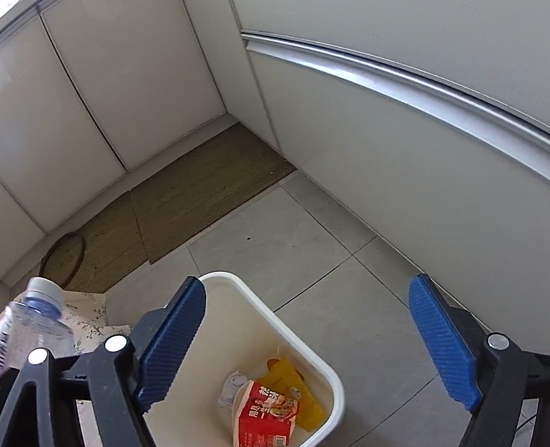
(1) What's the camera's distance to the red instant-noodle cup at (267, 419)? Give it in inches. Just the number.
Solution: 15.9
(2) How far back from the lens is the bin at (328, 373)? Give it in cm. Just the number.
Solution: 24.3
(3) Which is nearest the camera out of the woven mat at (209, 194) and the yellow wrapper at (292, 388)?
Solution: yellow wrapper
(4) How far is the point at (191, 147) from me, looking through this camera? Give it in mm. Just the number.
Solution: 1044
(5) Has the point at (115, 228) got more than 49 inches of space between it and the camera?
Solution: No
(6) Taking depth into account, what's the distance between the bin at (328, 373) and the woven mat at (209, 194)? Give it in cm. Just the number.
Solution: 71.2
